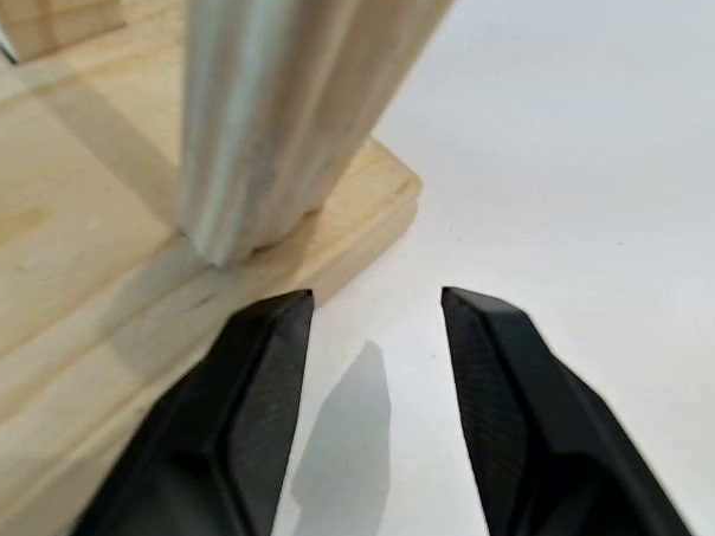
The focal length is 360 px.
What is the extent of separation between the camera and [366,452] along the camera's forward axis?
0.349 feet

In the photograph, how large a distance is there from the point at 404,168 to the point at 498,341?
91mm

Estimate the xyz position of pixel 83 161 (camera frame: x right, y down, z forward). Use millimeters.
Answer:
(-88, -34, 119)

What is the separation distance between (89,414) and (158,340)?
2.2 centimetres

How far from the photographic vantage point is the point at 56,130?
123mm

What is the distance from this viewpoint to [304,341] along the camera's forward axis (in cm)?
9.2

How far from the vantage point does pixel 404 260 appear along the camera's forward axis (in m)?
0.141

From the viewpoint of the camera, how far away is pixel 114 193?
0.378 ft

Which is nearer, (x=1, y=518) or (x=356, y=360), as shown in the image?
(x=1, y=518)

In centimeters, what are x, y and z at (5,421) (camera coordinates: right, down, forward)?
(-8.1, 3.5, 8.2)

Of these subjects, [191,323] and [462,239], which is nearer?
[191,323]

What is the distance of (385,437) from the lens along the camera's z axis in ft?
0.359

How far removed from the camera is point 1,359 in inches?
3.44

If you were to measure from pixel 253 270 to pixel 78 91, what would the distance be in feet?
0.311

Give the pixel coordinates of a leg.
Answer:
[288, 92]

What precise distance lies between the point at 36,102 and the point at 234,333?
0.403 ft

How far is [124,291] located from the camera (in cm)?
10.0

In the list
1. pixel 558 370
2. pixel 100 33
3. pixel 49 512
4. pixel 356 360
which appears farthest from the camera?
pixel 100 33
